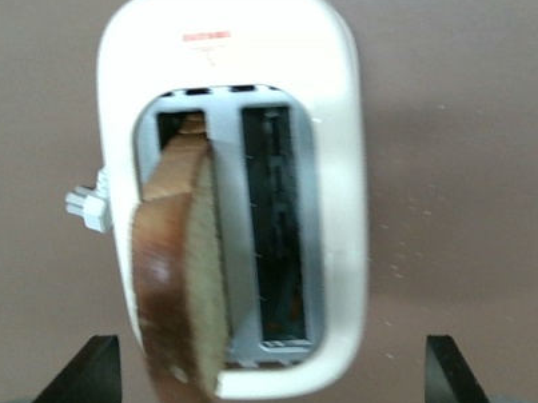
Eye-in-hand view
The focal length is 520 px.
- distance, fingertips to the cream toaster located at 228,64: 127 mm
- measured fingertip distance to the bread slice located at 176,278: 43 mm
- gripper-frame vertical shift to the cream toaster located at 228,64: up by 94 mm
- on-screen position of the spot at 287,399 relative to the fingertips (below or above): below
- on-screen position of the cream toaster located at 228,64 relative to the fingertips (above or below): above
